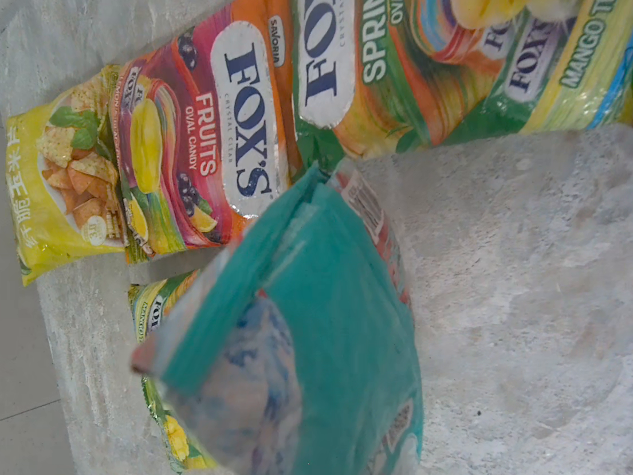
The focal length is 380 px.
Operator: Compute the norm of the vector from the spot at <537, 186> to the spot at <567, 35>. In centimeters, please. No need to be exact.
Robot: 6 cm
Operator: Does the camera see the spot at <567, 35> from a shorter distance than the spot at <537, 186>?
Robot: yep
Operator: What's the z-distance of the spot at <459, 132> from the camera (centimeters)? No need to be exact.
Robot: 16 cm
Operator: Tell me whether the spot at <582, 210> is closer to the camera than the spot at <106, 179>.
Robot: yep
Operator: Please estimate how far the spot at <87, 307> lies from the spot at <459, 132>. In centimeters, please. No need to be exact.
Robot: 33 cm
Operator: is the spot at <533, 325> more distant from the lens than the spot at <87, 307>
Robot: nope
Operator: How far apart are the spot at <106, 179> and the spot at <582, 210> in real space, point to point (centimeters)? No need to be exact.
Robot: 28 cm
